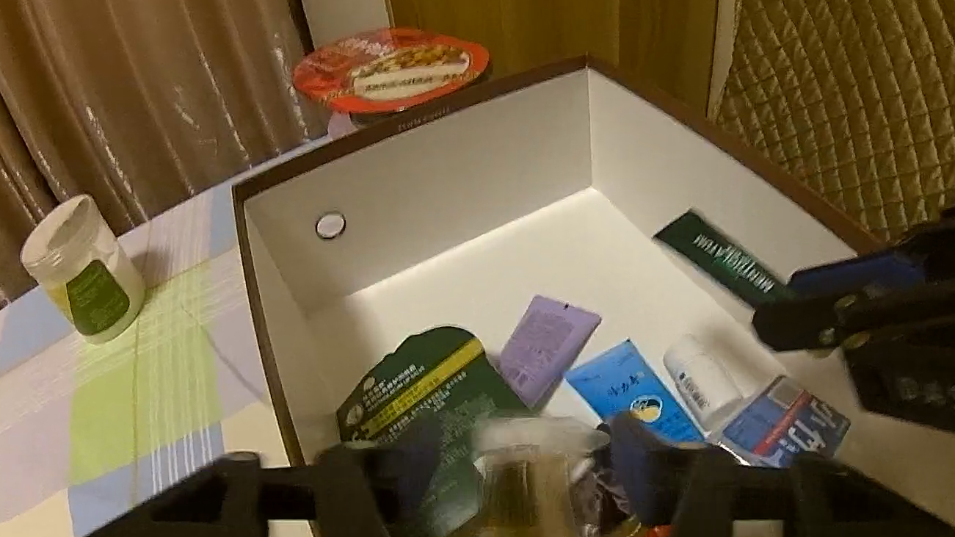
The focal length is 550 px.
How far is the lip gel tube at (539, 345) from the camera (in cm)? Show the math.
True size ≈ 3.8 cm
Opposite edges: (515, 330), (569, 365)
Size in the image = √((569 − 515)² + (365 − 330)²) = 64 px
Distance from the camera = focal length × true size / size in the image = 550 × 3.8 / 64 = 32.7 cm
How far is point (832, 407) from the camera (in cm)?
25.5
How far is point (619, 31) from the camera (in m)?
0.680
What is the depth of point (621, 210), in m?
0.400
